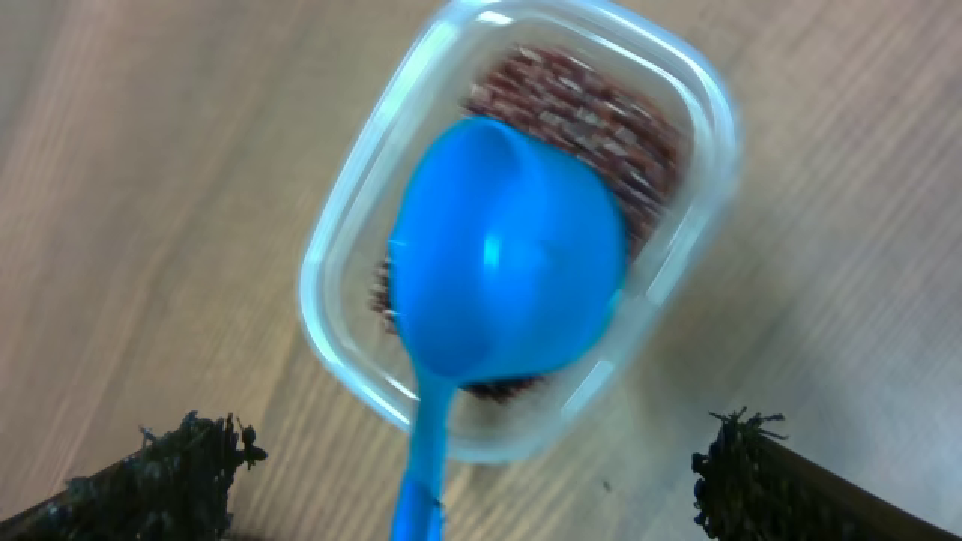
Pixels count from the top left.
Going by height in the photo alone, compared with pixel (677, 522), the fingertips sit higher.
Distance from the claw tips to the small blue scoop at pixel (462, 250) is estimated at 10.3 centimetres.
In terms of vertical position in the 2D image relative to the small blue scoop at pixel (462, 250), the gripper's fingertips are further down.
